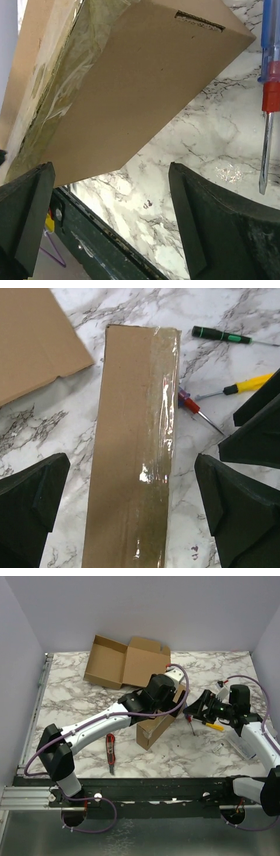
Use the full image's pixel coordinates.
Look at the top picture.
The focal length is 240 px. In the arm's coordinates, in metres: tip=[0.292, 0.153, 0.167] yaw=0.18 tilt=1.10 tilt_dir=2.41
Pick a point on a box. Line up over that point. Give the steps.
Box: at (124, 81)
Where the gripper would land: (228, 145)
Offset right in the image ≈ -0.018 m
Offset up in the image ≈ 0.058 m
Image right, in the arm's axes = (cos(yaw), sin(yaw)) = (cos(0.18), sin(0.18)) = (0.984, 0.179)
Image up, in the arm's axes = (-sin(yaw), cos(yaw)) = (-0.179, 0.984)
Move = offset right × image right + offset up × image up = -0.018 × (0.984, 0.179) + 0.058 × (-0.179, 0.984) = (-0.028, 0.054) m
Goal = tip + move = (0.292, 0.153) + (-0.028, 0.054) = (0.264, 0.207) m
Length of the move = √((-0.028)² + 0.054²) = 0.061 m
Lined up before moving (within 0.02 m)? 0.061 ≥ 0.02, so no
